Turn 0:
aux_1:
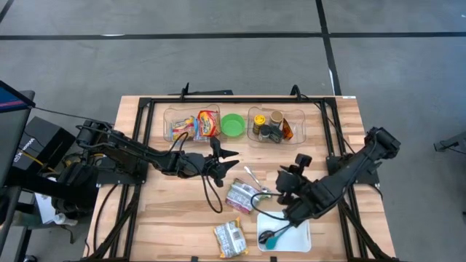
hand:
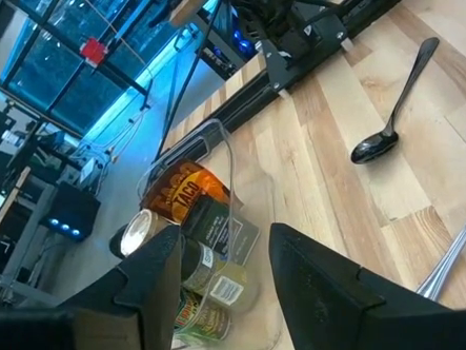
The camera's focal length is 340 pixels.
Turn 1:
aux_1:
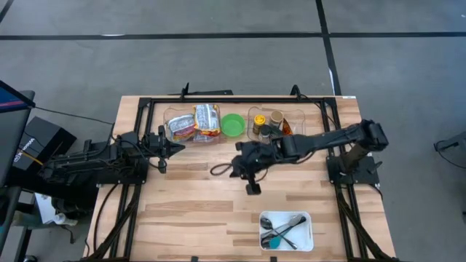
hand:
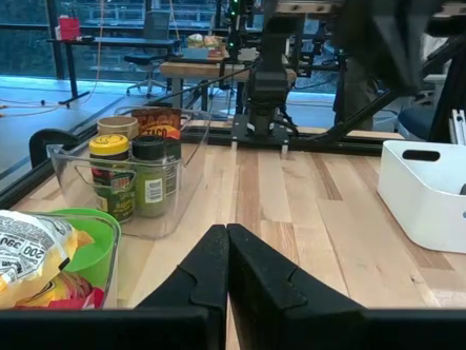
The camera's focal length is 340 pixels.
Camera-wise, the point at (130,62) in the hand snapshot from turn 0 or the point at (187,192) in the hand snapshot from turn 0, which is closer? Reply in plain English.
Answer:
That's the point at (187,192) in the hand snapshot from turn 0.
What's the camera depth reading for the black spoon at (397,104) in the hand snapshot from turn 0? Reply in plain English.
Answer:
37.4cm from the camera.
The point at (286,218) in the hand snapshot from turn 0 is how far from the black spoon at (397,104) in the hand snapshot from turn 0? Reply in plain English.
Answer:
16.7cm
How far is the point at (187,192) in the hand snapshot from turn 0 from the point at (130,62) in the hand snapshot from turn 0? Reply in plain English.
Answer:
Just about 469.5cm.
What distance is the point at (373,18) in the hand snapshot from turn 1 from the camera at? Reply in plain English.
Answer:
About 26.4cm from the camera.
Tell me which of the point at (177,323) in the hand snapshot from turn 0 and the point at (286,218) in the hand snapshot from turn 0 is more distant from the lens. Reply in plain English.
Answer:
The point at (286,218) in the hand snapshot from turn 0 lies farther out.
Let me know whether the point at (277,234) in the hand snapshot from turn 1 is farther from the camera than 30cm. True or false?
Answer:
True.
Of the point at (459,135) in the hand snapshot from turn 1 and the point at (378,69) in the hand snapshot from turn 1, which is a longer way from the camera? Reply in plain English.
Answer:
The point at (459,135) in the hand snapshot from turn 1 is further away.
